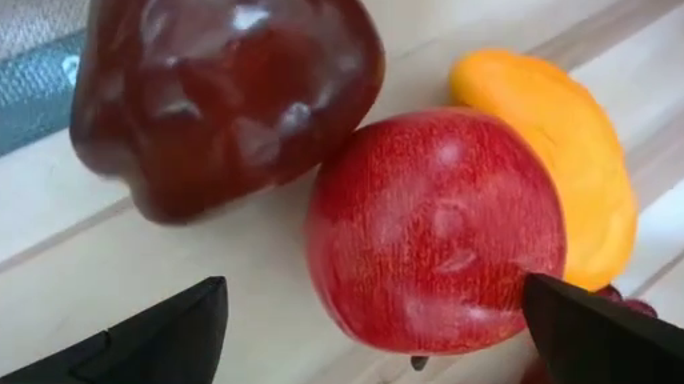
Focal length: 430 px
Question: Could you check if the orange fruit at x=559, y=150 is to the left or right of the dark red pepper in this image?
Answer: right

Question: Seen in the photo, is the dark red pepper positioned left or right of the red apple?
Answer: left

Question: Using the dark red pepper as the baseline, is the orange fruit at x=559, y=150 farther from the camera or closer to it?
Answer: farther

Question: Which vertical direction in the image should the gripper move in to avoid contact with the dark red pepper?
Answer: down

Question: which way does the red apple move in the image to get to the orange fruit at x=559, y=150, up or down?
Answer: up

